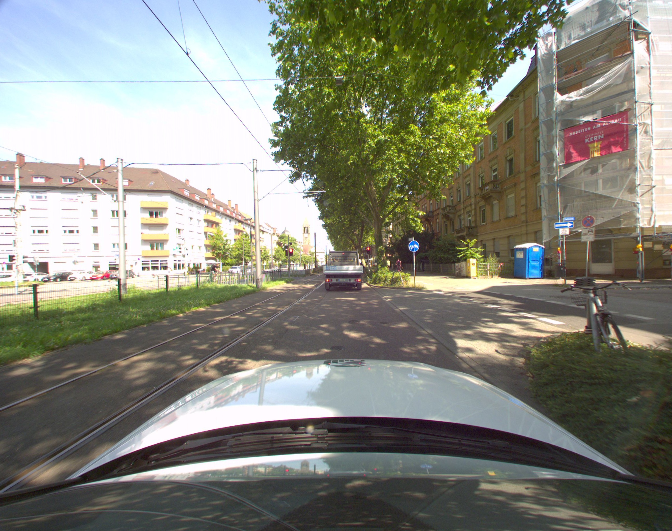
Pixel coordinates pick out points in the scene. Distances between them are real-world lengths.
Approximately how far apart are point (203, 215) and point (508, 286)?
6015 centimetres

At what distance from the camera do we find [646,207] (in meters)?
13.6

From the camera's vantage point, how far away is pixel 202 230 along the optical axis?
56.6 m

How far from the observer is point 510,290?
11.5 m

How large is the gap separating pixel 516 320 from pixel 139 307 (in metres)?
11.8

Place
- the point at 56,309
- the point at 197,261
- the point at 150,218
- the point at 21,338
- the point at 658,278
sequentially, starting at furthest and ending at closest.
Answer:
the point at 197,261 → the point at 150,218 → the point at 658,278 → the point at 56,309 → the point at 21,338

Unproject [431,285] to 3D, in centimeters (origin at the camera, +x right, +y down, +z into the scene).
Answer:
(540, 127, 1500)

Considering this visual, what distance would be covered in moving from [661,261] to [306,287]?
20895mm

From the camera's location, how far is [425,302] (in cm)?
897

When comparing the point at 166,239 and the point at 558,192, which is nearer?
the point at 558,192

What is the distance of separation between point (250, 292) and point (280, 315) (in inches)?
247

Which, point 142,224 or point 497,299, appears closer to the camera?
point 497,299

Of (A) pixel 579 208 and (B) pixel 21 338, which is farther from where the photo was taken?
(A) pixel 579 208

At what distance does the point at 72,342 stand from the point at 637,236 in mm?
22806

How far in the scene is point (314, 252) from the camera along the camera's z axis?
45.2 metres

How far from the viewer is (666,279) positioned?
1408cm

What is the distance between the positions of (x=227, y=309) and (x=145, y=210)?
48.9 meters

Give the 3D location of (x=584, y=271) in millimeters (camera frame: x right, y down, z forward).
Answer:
(15886, 462, 16378)

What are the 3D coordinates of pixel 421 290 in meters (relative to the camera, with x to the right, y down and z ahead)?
(4.03, 1.32, 12.53)

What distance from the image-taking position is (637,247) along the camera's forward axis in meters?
13.0

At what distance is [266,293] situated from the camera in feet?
43.7

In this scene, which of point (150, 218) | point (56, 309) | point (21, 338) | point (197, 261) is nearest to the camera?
point (21, 338)

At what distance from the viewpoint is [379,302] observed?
9.66 meters
